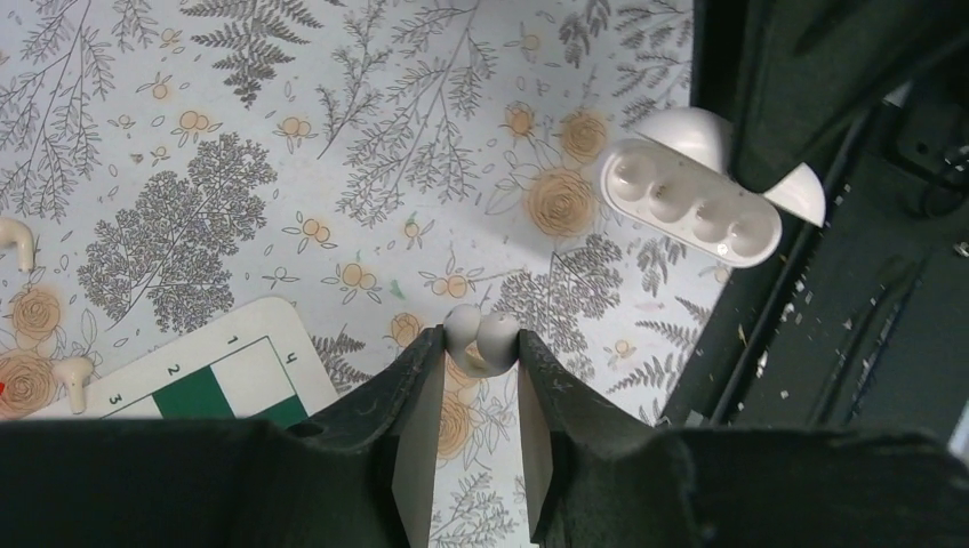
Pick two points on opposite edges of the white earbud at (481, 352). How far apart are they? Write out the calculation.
Real size ≈ 1.8 cm
Opposite edges: (481, 319), (481, 376)
Size in the image = 376 − 319 = 57 px
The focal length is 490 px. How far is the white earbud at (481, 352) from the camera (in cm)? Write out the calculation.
Depth = focal length × real size / size in the image = 490 × 1.8 / 57 = 15.5 cm
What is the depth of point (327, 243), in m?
0.285
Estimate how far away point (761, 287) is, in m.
0.292
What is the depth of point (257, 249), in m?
0.284
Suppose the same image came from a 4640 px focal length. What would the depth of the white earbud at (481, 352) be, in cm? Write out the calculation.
Depth = focal length × real size / size in the image = 4640 × 1.8 / 57 = 146.5 cm
